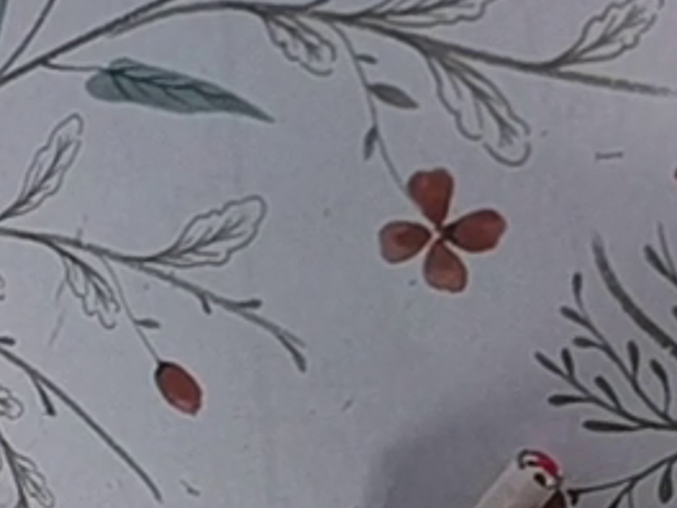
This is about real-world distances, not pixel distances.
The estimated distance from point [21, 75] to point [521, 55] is 7.6 centimeters.
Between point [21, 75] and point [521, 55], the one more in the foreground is point [521, 55].
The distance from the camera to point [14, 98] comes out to 12.8 centimeters.
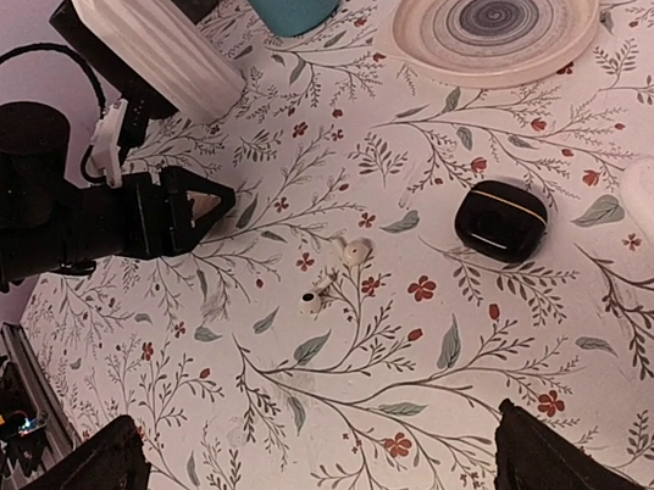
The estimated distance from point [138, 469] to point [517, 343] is 19.5 centimeters.
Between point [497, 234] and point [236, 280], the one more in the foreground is point [497, 234].
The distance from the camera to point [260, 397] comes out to 27.5 centimeters.
